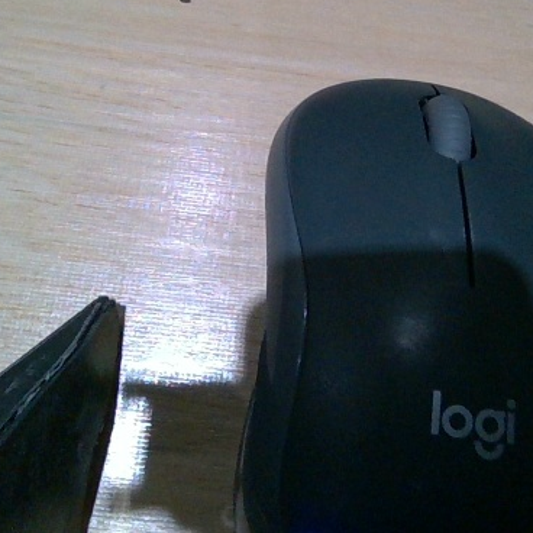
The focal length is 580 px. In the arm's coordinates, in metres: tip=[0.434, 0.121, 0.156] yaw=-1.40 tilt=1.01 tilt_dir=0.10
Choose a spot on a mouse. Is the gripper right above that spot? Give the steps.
Mouse: pixel (435, 388)
Going straight down, the gripper lands at: (346, 321)
Error right in the picture ≈ 0.007 m
Error up in the picture ≈ -0.014 m
Picture right, in the arm's axes = (cos(yaw), sin(yaw)) = (cos(-1.40), sin(-1.40)) = (0.170, -0.985)
Picture up, in the arm's axes = (-sin(yaw), cos(yaw)) = (0.985, 0.170)
Move = error right * picture right + error up * picture up = 0.007 * (0.170, -0.985) + (-0.014) * (0.985, 0.170) = (-0.013, -0.009) m
Target = tip + move = (0.434, 0.121) + (-0.013, -0.009) = (0.421, 0.112) m
Distance to move = sqrt((-0.013)^2 + (-0.009)^2) = 0.016 m
Lined up (within 0.02 m)? 0.016 < 0.02, so yes
